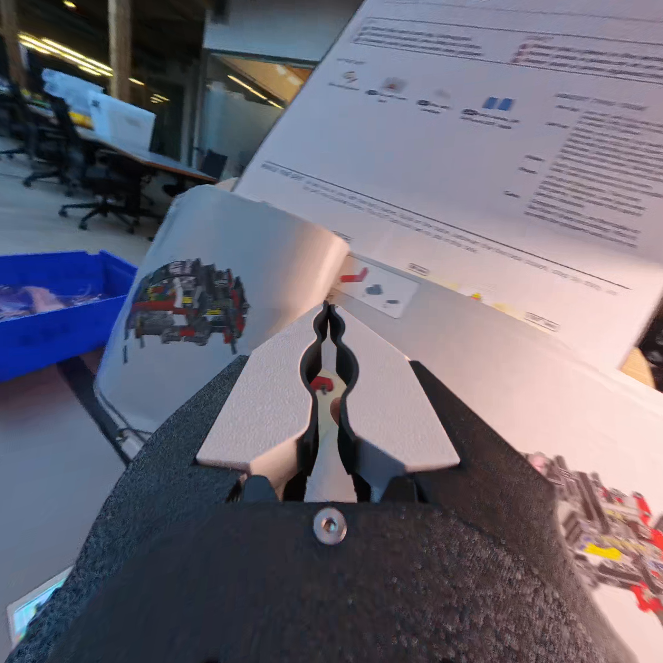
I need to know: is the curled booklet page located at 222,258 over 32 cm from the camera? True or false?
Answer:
false
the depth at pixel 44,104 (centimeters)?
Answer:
388.1 cm from the camera.
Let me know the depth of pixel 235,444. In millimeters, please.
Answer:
Depth: 68 mm.
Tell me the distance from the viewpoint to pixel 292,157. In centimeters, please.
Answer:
Pixel 292,157 sits about 22.5 cm away.
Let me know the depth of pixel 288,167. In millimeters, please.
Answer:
About 224 mm.
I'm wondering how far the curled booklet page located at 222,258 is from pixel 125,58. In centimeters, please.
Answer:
About 599.1 cm.
